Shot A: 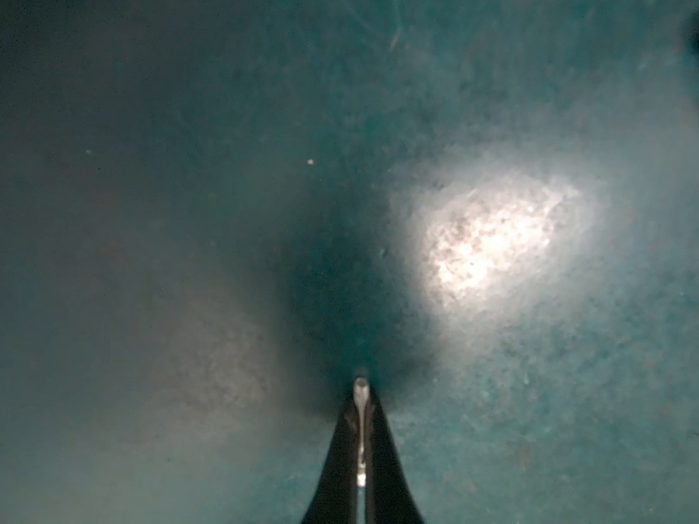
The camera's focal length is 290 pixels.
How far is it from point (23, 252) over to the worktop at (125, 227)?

about 0.029 m

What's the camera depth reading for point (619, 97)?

about 0.062 m

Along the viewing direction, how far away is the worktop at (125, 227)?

about 0.075 m

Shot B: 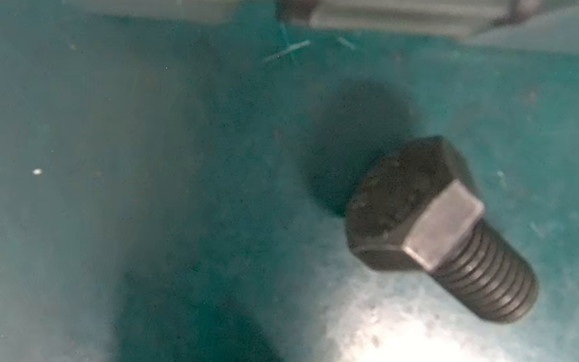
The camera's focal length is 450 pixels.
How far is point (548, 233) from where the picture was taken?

about 0.100 m

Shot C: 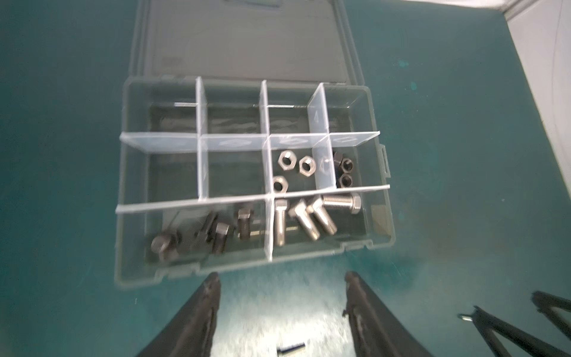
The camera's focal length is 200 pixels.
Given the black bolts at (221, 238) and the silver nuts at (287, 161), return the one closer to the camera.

the black bolts

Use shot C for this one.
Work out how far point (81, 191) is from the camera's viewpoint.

about 0.229 m

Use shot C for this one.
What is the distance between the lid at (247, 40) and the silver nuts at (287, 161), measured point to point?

about 0.184 m

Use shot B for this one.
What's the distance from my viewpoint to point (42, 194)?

about 0.083 m

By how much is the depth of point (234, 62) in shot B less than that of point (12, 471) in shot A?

0.022 m

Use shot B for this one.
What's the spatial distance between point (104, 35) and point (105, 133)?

about 0.017 m

